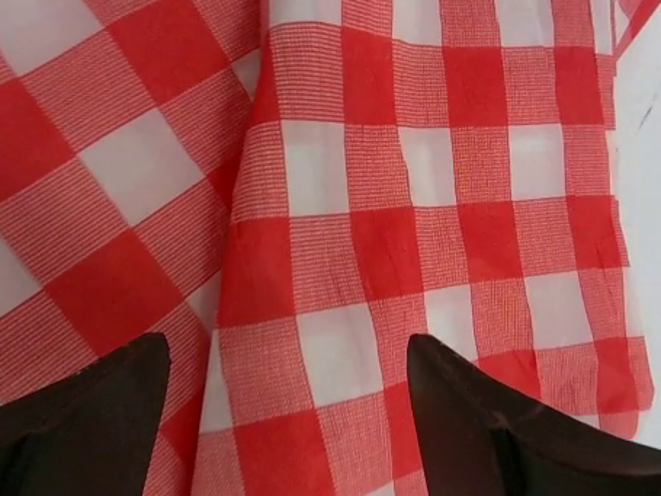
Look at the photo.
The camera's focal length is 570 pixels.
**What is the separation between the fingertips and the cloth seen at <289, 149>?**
7.1 centimetres from the fingertips.

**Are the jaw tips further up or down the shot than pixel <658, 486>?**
The jaw tips are further up in the shot.

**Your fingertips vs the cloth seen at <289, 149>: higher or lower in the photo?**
In the photo, the fingertips appear lower than the cloth seen at <289, 149>.

